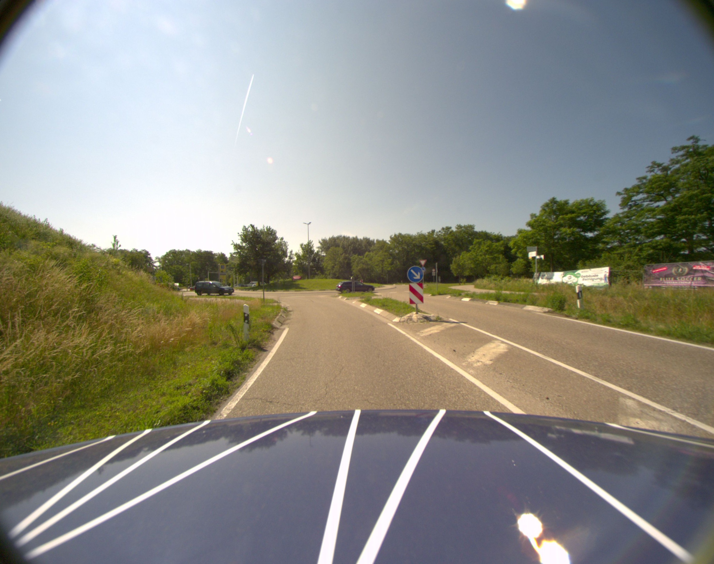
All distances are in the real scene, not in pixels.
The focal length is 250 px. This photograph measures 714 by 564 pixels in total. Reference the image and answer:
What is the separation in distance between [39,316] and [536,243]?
2975 cm

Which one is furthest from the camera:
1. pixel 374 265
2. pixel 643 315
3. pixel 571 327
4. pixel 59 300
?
pixel 374 265

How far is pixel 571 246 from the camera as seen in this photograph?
24.0 m

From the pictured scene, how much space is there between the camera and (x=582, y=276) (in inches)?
785

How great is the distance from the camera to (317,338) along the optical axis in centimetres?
752

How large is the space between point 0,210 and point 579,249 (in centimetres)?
3539

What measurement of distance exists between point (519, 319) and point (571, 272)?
18.5 meters

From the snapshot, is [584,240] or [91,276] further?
[584,240]

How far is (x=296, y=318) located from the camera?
38.2ft

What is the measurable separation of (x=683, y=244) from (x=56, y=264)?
60.2 meters

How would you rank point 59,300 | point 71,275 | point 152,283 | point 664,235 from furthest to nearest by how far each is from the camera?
1. point 664,235
2. point 152,283
3. point 71,275
4. point 59,300

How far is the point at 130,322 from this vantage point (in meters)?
6.48

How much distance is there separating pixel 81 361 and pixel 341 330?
5.96 meters

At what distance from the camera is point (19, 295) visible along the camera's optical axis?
5621 mm

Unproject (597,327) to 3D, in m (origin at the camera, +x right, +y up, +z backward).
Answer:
(6.75, -1.20, -7.09)

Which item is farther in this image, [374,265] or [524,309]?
[374,265]

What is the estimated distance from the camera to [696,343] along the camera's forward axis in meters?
5.09

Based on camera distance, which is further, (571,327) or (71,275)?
(71,275)

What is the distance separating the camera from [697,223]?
101ft

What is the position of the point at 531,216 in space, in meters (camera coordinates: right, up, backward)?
(16.95, 6.74, -24.57)

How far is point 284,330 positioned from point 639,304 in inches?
521

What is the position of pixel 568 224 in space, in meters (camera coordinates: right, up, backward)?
(18.96, 5.43, -22.68)

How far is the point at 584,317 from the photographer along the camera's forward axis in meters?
7.67
